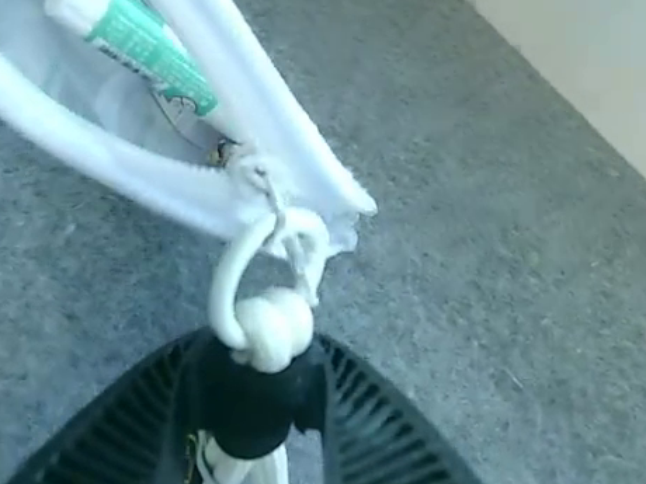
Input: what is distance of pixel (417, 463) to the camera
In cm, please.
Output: Approximately 9.2cm.
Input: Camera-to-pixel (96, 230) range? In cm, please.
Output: Approximately 24.6cm.
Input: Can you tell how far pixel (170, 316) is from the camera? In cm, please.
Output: Approximately 23.5cm.
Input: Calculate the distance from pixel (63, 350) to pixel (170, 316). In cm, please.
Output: Approximately 3.9cm.
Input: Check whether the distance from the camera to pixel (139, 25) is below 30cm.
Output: Yes.
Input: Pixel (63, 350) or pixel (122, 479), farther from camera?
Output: Pixel (63, 350).
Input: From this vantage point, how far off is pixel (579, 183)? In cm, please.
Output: Approximately 40.7cm.
